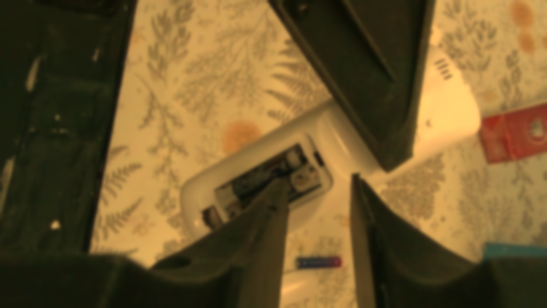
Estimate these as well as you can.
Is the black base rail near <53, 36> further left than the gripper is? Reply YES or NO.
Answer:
YES
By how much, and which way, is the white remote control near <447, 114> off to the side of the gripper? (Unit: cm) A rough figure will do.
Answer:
right by 5
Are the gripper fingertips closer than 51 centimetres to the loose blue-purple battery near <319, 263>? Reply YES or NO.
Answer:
YES
